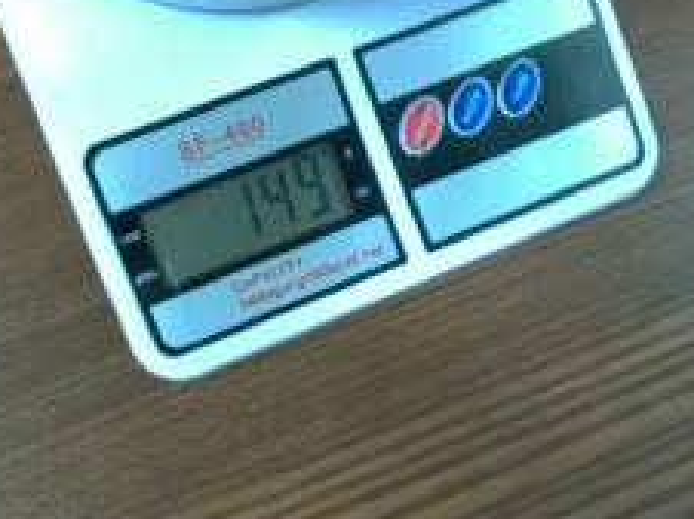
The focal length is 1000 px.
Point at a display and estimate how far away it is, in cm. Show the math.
Position in the image: (277, 204)
Endpoints: (155, 251), (340, 178)
Apparent span = sqrt((340 - 155)**2 + (251 - 178)**2) = 199 px
Physical span ~ 5.0 cm
Distance = focal length * physical span / apparent span = 1000 * 5.0 / 199 = 25.1 cm
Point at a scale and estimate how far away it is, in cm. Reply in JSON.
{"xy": [323, 130], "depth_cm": 25.3}
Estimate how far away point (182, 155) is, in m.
0.247
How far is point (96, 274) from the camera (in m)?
0.262
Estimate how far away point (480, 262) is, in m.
0.278
